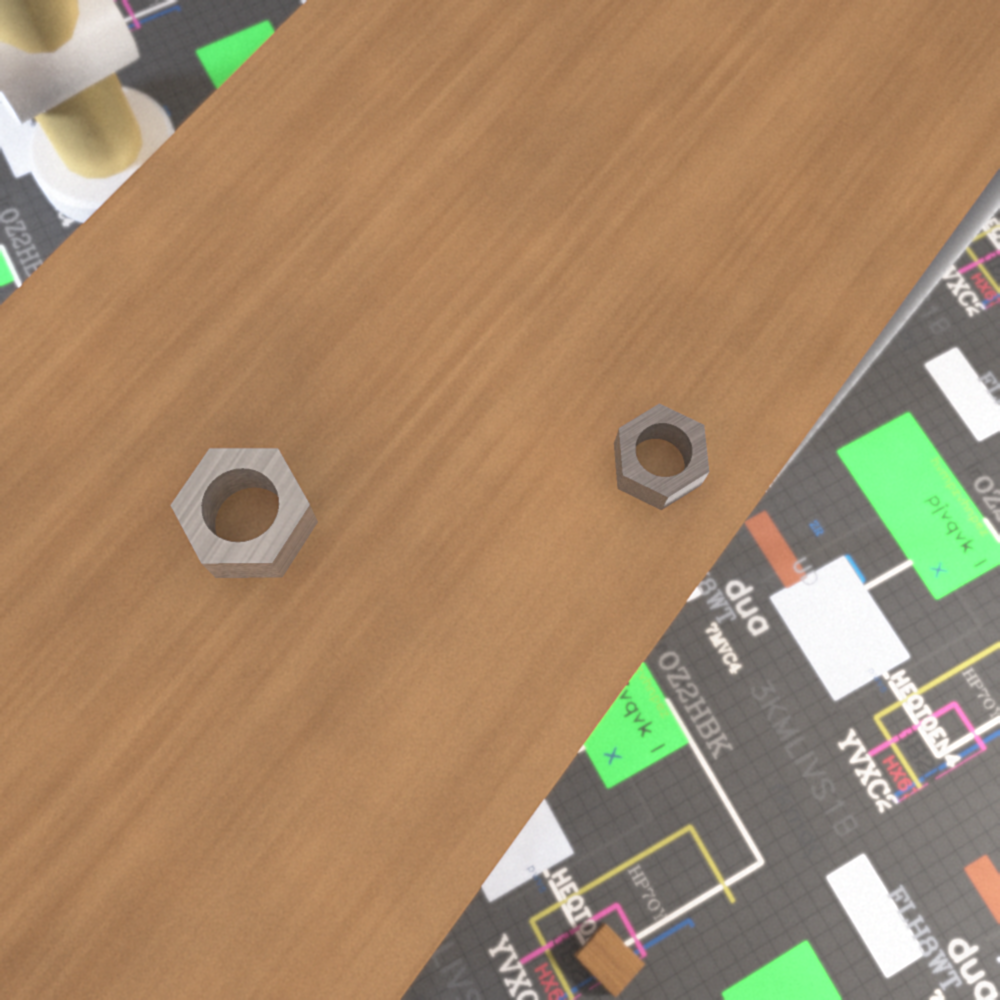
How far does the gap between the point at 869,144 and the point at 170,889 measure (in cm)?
24.2

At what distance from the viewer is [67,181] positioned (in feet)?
3.116

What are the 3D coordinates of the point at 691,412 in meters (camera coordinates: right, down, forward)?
(0.045, -0.021, 0.262)

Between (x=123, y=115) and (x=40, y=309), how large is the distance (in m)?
0.730

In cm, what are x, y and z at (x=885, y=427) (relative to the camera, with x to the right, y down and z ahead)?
(32.4, -6.1, 93.7)

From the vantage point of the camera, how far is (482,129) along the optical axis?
0.284m

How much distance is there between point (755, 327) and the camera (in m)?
0.269

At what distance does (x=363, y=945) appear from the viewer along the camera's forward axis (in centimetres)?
22.6

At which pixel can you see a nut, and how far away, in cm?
(227, 481), 24.6 cm

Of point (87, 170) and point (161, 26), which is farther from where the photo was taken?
point (161, 26)

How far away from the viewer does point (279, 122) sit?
0.283 m

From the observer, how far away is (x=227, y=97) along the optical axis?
28.5 cm

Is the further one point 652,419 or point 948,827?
point 948,827

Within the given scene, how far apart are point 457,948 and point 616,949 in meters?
0.115

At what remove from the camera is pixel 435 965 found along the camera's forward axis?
2.640 feet

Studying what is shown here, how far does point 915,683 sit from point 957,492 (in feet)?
0.544

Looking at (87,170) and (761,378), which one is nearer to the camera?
(761,378)

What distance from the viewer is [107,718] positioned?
238 millimetres
